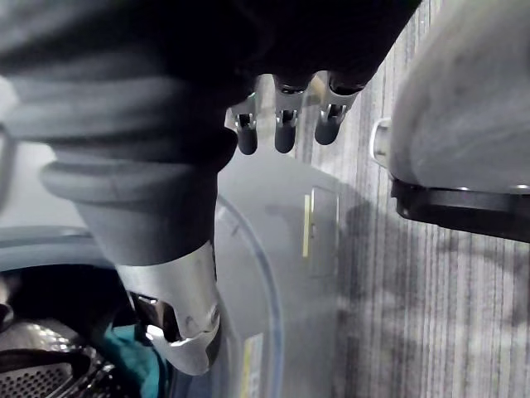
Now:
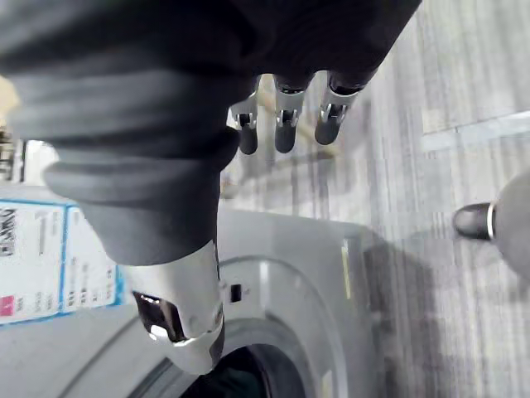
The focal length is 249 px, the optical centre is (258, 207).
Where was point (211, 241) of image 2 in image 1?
on the gripper
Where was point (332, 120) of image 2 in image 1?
on the gripper
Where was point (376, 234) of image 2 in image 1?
[359, 193]
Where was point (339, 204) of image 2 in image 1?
[322, 155]
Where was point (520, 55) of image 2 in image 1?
out of view
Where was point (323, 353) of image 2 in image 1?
[251, 314]
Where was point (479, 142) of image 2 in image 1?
hidden
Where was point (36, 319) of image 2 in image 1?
out of view
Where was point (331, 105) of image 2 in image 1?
on the gripper
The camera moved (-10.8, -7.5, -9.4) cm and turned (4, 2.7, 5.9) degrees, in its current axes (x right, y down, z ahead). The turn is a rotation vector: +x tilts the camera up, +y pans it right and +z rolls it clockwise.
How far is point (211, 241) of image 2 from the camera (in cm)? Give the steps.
In image 1: it moves with the camera, so can't triangulate
Depth by eye ≈ 6.8 cm
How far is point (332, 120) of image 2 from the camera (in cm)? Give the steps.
In image 1: it moves with the camera, so can't triangulate
Depth by eye ≈ 15.7 cm
